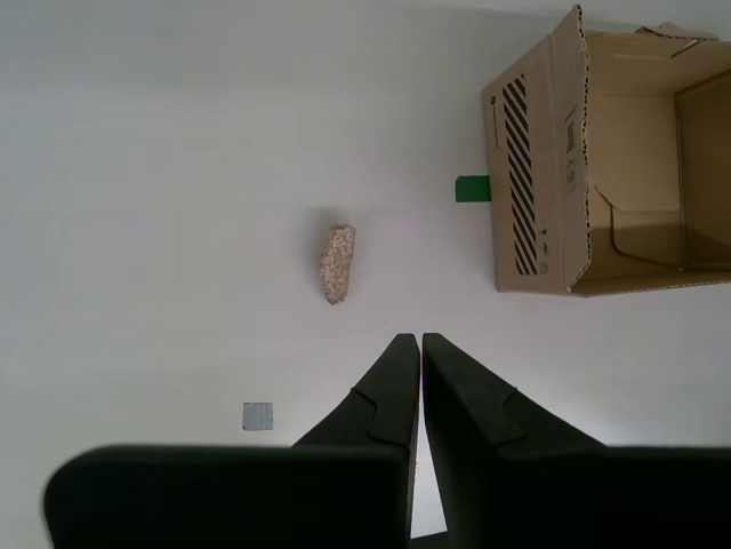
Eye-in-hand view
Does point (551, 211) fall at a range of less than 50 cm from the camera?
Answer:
Yep.
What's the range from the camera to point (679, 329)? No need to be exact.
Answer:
Roughly 48 cm.
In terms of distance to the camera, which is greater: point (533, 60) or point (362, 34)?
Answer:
Point (362, 34).
